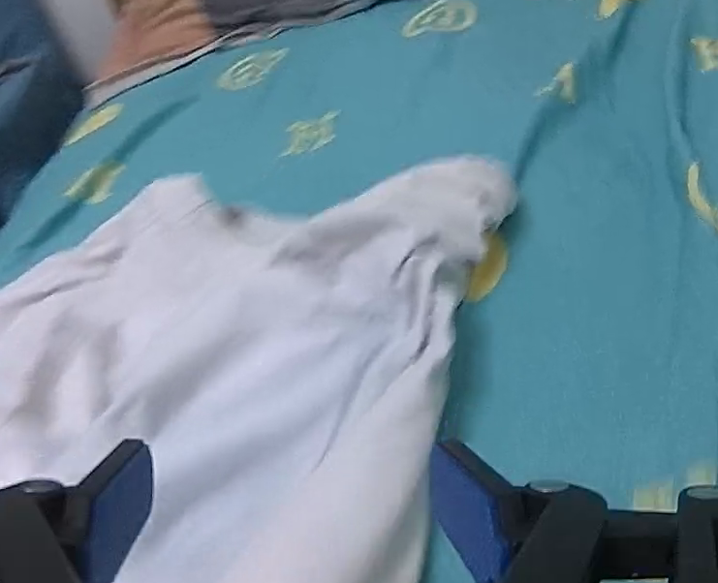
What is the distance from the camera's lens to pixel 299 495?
0.267 m

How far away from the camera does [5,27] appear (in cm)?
111.2

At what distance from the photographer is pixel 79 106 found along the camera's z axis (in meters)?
1.179

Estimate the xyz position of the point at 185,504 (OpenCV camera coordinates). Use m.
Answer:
(-0.071, 0.089, 0.287)

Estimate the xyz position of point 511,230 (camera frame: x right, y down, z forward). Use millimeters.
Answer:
(89, -36, 414)

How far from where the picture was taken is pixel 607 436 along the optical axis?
0.295 meters

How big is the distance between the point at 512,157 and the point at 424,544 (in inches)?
11.14

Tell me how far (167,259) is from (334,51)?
33.9cm

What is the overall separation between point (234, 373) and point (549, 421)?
0.473 feet

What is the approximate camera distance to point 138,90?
778 millimetres

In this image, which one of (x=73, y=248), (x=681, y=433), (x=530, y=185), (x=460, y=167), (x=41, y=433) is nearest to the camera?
(x=681, y=433)

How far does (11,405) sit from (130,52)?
24.18 inches

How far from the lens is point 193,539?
280mm

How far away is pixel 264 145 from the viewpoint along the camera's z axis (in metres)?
0.569

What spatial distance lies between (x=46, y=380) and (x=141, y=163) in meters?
0.298

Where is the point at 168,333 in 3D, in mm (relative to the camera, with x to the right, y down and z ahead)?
(-97, 21, 358)

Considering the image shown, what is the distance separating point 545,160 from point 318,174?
16.1 centimetres

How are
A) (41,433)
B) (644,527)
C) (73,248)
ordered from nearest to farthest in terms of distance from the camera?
(644,527)
(41,433)
(73,248)

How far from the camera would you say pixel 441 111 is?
537 millimetres

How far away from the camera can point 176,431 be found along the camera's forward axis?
0.315m

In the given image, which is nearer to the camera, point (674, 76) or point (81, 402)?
point (81, 402)

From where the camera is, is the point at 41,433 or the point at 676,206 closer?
the point at 41,433

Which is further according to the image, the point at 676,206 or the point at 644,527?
the point at 676,206
